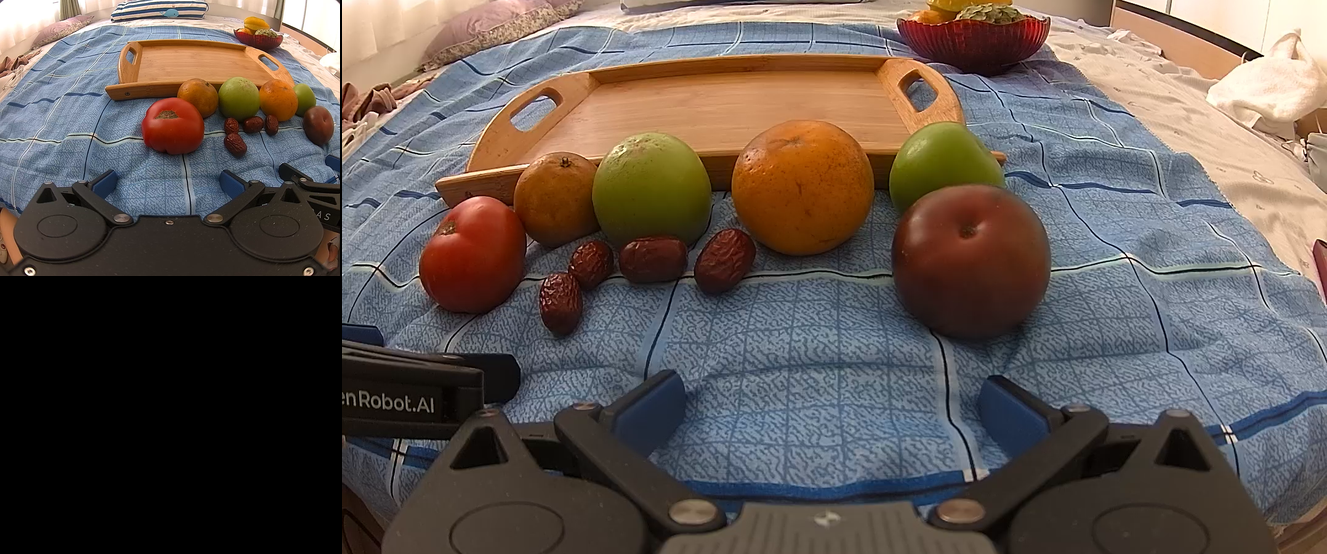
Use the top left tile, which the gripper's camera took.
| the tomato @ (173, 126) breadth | 6.3 cm. |
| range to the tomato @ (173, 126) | 14.7 cm. |
